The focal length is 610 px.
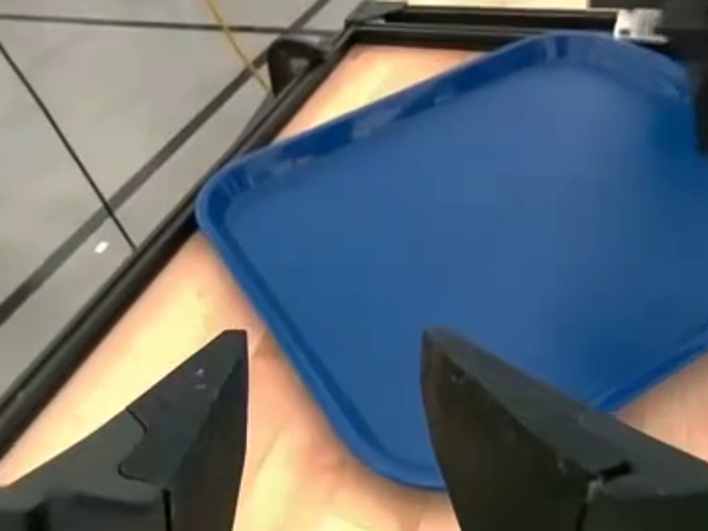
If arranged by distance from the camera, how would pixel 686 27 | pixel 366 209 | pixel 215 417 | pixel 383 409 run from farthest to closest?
1. pixel 366 209
2. pixel 383 409
3. pixel 686 27
4. pixel 215 417

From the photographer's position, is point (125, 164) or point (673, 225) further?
point (125, 164)

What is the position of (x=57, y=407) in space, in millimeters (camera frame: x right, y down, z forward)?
(-197, 95, 388)

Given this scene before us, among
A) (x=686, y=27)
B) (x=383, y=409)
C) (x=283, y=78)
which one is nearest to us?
(x=686, y=27)

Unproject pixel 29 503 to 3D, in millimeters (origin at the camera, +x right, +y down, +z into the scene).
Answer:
(-18, 13, 33)

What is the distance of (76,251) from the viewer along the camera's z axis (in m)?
1.880

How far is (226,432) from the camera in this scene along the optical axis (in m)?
0.072

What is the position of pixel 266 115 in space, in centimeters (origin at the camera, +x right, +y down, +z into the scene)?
(-8.8, -14.9, 59.7)

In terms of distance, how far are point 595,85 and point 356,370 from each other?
1.260ft

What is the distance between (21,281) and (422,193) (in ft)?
5.567

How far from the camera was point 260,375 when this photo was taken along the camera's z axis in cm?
39.3

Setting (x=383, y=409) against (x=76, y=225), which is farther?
(x=76, y=225)

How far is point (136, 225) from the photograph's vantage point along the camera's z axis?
6.374 feet

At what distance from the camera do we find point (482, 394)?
0.081 m

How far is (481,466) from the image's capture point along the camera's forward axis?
0.272ft

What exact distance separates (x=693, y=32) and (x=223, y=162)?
1.211 ft

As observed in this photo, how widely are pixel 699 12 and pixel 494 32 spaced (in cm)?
37.1

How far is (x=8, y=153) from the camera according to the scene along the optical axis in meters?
2.361

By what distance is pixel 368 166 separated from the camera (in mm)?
544

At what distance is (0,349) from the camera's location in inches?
63.61

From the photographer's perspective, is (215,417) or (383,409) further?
(383,409)

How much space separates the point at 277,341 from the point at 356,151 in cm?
23.9

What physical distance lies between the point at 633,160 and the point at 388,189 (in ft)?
0.640
